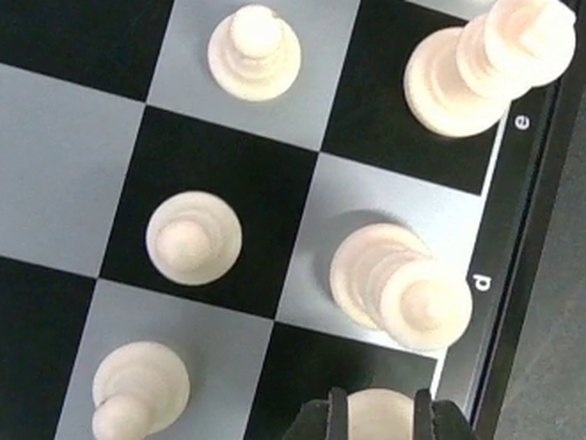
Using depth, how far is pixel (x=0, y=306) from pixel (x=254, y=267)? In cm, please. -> 4.3 centimeters
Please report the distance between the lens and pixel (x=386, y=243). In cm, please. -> 11.9 centimeters
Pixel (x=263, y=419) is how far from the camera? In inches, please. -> 5.1 inches
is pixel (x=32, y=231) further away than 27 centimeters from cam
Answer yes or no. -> no
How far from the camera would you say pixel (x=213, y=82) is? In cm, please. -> 12.6 centimeters
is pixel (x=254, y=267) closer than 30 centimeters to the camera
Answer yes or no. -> yes
